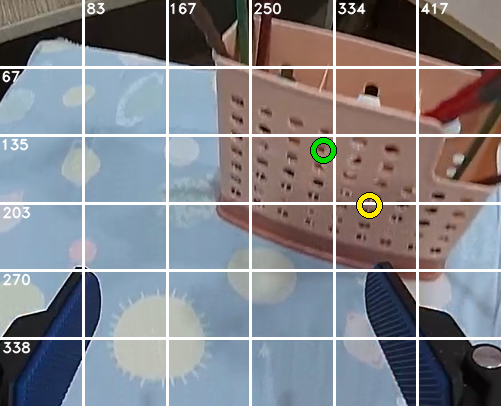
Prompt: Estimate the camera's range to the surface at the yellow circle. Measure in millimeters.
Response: I'd say 276mm.

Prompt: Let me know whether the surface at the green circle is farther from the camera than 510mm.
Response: No

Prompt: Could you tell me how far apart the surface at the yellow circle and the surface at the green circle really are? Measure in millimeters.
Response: They're about 50mm apart.

